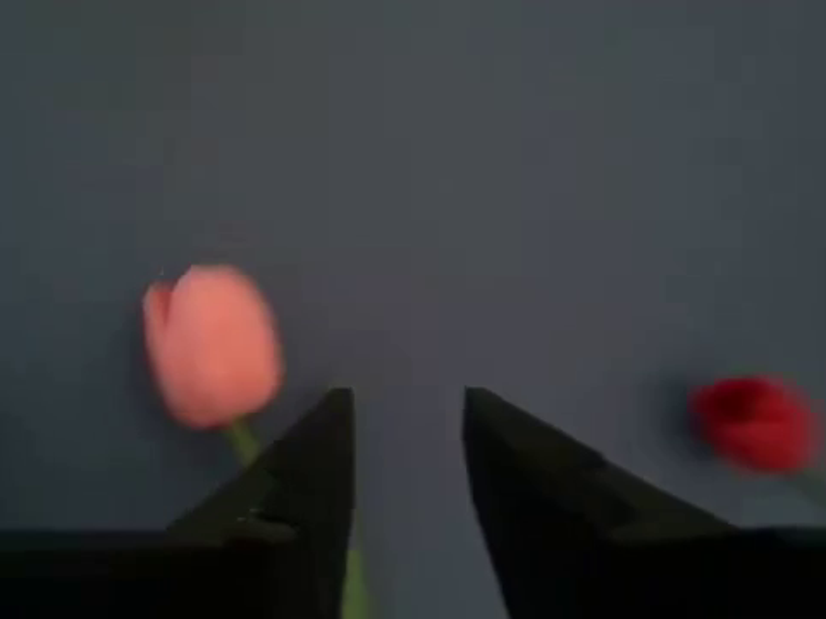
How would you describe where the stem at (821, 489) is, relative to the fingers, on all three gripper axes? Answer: 19.7 centimetres to the right, 10.3 centimetres down, 11.1 centimetres forward
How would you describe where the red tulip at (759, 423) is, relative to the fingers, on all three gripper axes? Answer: 13.5 centimetres to the right, 5.1 centimetres down, 7.9 centimetres forward
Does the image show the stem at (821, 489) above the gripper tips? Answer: no
